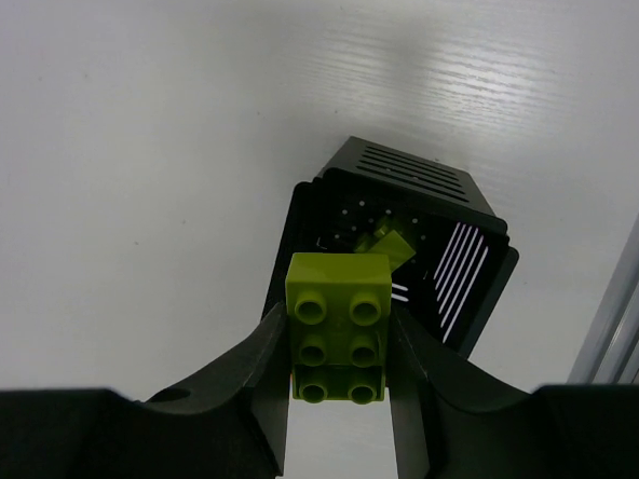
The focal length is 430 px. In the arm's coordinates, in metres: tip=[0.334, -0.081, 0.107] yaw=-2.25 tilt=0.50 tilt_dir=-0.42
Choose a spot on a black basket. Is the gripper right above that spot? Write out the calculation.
Black basket: pixel (449, 287)
Going straight down, the gripper lands at: (339, 311)
Offset right in the picture ≈ 0.045 m
Offset up in the picture ≈ -0.021 m (as if seen from straight overhead; perspective puts the point's pixel above the landing spot)
Picture right, in the arm's axes = (cos(yaw), sin(yaw)) = (cos(-2.25), sin(-2.25)) = (-0.628, -0.778)
Picture up, in the arm's axes = (-sin(yaw), cos(yaw)) = (0.778, -0.628)
Move = offset right * picture right + offset up * picture up = 0.045 * (-0.628, -0.778) + (-0.021) * (0.778, -0.628) = (-0.045, -0.022) m
New position = tip + move = (0.334, -0.081) + (-0.045, -0.022) = (0.289, -0.103) m
Length of the move = sqrt((-0.045)^2 + (-0.022)^2) = 0.050 m
Lined up (within 0.02 m)? 0.050 >= 0.02, so no
